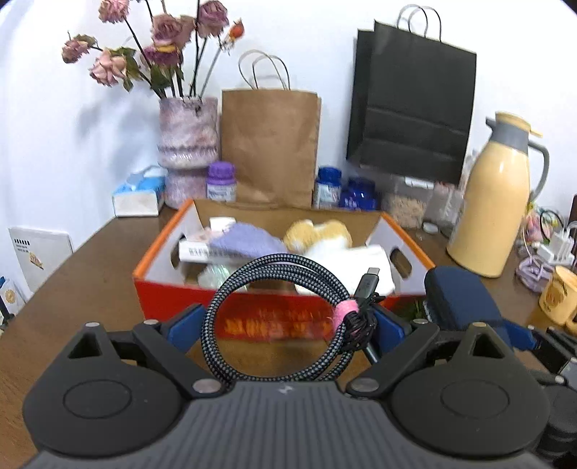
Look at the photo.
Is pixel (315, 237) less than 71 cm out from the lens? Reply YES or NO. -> YES
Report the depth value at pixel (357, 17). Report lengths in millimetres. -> About 464 mm
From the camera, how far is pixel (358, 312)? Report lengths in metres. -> About 0.129 m
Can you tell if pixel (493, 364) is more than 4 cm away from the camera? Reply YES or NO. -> YES
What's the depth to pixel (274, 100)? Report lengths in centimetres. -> About 49.7 cm
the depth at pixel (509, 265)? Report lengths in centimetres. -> About 47.2 cm
